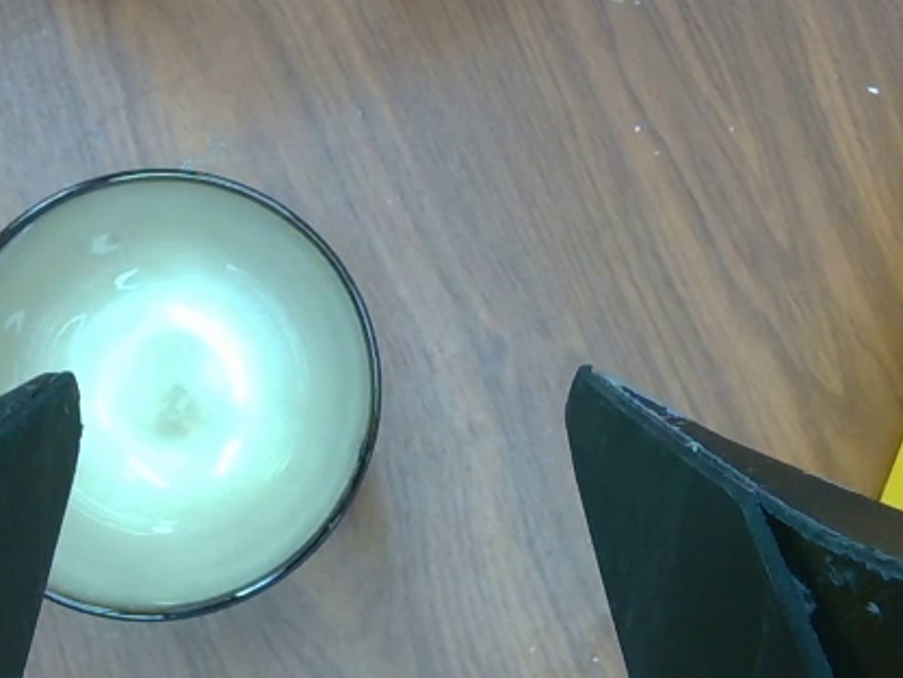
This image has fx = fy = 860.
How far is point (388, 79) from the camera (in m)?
0.329
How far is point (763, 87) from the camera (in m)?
0.333
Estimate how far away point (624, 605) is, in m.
0.122
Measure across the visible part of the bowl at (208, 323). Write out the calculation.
Physical size ≈ 12.9 cm
Opposite edges: (39, 204), (291, 568)
Size in pixels = √((291 − 39)² + (568 − 204)²) = 443 px
